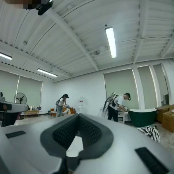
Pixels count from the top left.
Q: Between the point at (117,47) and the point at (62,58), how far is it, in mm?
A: 2239 mm.
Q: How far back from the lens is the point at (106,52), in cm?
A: 210.9 cm.
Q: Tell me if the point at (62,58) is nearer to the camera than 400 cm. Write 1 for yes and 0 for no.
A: 1
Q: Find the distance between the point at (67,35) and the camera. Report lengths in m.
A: 1.318 m.
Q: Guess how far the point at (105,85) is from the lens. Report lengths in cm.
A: 312.0 cm.
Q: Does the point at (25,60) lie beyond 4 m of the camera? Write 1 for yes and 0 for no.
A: 0
